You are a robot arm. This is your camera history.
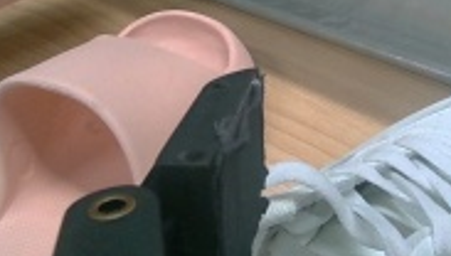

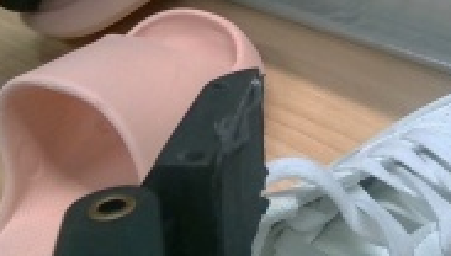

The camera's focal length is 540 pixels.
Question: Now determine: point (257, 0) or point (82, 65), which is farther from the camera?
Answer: point (257, 0)

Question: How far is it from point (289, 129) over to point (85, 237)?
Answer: 9.5 inches

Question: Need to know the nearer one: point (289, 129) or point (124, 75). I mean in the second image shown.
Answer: point (124, 75)

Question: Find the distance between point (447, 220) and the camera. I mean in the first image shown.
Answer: 5.9 inches

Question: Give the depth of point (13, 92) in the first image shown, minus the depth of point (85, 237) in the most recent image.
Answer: 7.5 inches

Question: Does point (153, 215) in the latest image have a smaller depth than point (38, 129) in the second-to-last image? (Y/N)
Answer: Y

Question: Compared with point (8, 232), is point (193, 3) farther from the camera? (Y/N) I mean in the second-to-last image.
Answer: Y

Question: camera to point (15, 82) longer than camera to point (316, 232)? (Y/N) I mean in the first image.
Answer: Y

